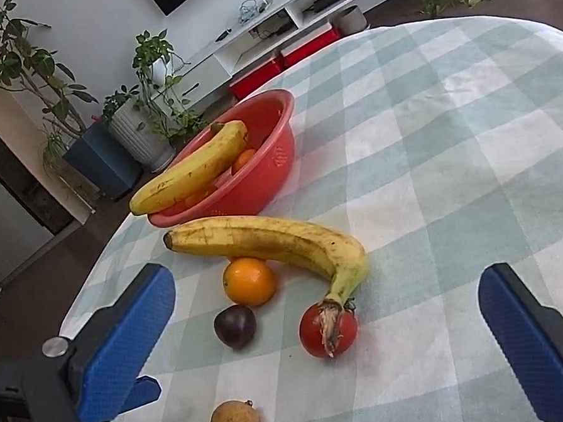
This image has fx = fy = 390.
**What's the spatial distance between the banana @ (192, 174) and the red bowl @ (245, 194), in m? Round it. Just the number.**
0.07

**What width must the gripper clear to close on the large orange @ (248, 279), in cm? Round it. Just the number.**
4

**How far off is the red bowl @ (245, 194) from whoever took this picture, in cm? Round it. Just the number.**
32

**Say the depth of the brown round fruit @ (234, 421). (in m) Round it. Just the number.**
0.17

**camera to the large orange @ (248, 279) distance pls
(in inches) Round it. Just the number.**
10

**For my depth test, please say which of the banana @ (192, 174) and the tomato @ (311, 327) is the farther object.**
banana

